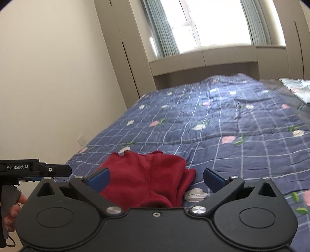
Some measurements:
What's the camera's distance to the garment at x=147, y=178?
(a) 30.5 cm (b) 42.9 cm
a

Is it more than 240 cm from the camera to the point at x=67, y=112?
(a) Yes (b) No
b

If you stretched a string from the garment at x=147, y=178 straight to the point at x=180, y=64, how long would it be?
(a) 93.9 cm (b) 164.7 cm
b

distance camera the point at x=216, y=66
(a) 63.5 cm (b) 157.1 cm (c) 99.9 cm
b

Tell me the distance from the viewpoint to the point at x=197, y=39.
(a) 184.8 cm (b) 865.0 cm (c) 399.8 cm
a

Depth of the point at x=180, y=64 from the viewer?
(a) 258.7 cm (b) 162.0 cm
b

